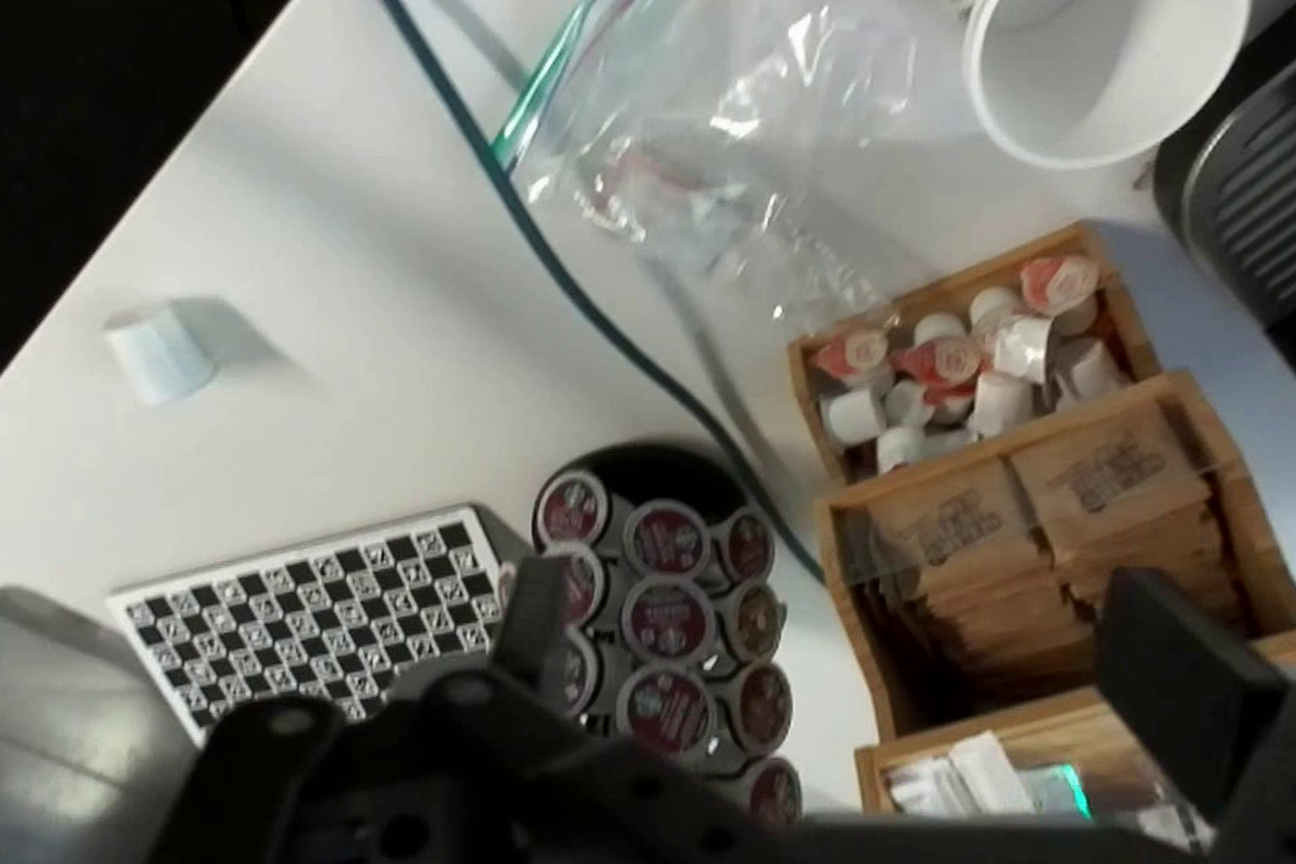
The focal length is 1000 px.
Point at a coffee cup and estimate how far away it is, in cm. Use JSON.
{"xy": [1105, 82], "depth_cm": 38.9}
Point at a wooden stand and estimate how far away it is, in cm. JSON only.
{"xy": [1261, 543], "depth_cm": 38.2}
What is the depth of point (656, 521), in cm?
56.6
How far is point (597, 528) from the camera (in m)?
0.578
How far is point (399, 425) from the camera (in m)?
0.621
